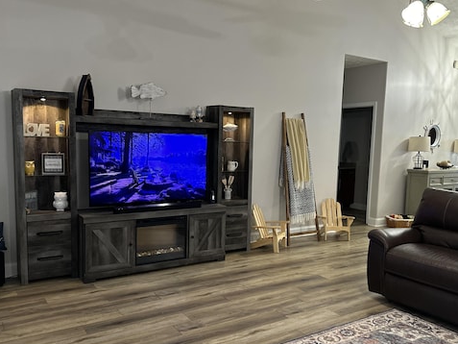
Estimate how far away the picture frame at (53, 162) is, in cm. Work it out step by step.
Opposite edges: (41, 164), (65, 164)
True size ~ 22.9 cm
Size in the image = 65 - 41 = 24 px
Focal length ~ 430 px
Distance from the camera = focal length * true size / size in the image = 430 * 22.9 / 24 = 410.3 cm
